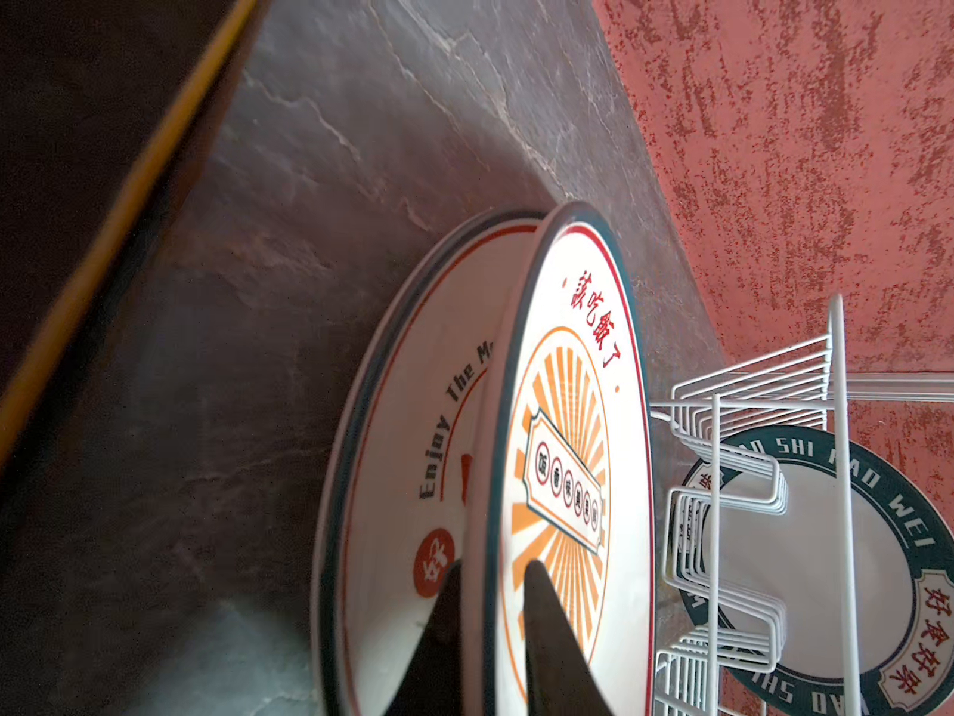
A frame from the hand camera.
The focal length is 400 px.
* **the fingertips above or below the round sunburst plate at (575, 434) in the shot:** below
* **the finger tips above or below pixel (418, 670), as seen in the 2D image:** above
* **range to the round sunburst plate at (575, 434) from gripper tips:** 7.9 cm
